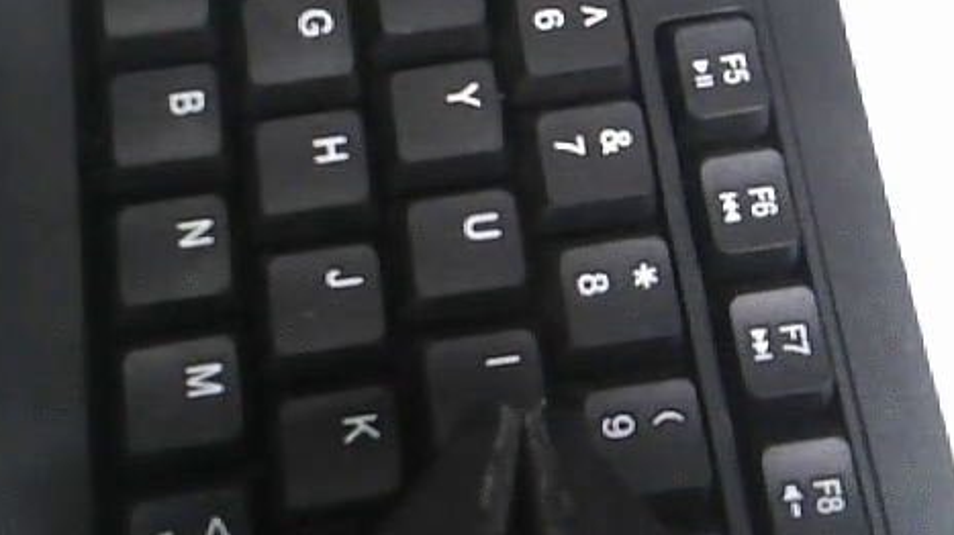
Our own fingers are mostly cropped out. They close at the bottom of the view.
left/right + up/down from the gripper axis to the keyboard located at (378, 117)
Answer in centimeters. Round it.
left 2 centimeters; up 4 centimeters

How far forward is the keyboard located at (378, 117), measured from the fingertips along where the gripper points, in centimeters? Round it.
roughly 4 centimeters

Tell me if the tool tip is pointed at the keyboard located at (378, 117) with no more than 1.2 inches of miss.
no

